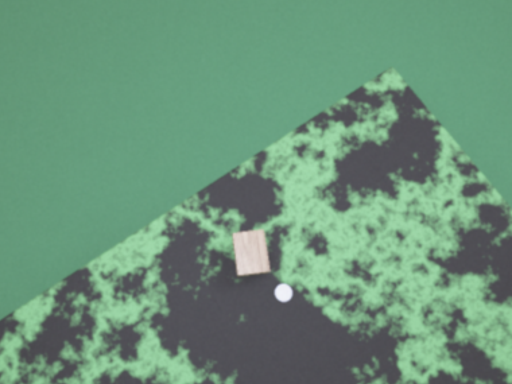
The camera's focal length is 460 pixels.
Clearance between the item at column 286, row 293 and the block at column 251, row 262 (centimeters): 2
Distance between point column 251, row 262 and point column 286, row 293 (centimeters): 7
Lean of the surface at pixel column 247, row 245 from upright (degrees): 90
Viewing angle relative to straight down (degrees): 14
